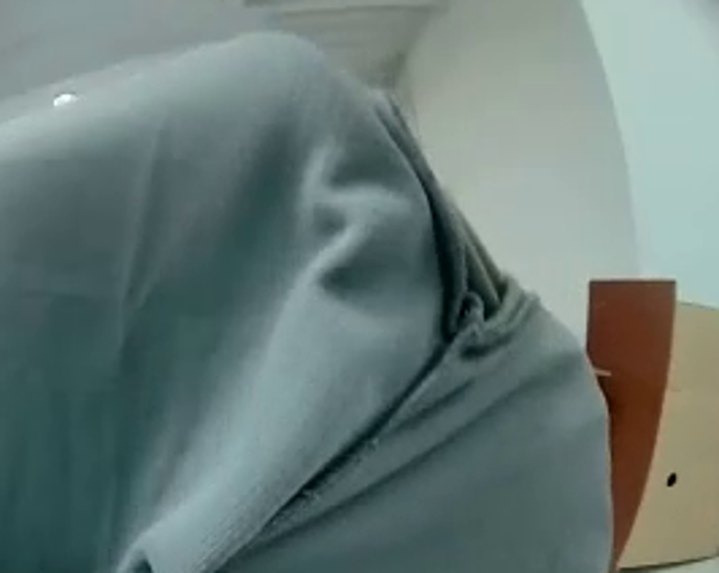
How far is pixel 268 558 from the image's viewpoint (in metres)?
0.090

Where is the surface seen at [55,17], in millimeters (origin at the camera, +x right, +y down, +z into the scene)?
(-1618, -1812, 1911)

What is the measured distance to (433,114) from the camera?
3.171 meters

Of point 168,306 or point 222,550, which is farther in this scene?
point 168,306

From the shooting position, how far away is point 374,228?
0.123 meters

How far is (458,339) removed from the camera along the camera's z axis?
129 mm

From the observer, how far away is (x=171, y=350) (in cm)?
11.2

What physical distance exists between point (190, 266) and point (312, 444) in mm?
63

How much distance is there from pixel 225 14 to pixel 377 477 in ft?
9.451

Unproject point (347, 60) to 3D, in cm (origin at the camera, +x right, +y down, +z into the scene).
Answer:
(1.4, -187.0, 347.2)

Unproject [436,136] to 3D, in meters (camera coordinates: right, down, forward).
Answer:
(0.592, -1.076, 3.192)

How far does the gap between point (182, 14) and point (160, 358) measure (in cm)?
288.4

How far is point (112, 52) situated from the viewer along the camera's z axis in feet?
7.217

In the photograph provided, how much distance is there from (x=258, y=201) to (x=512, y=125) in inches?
94.87

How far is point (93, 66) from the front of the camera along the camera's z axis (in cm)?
219.2

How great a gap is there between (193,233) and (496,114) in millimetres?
2565

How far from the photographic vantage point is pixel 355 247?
0.120 m

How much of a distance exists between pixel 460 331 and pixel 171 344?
3.42 inches

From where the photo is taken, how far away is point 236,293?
0.118 metres

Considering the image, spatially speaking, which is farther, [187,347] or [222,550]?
[187,347]
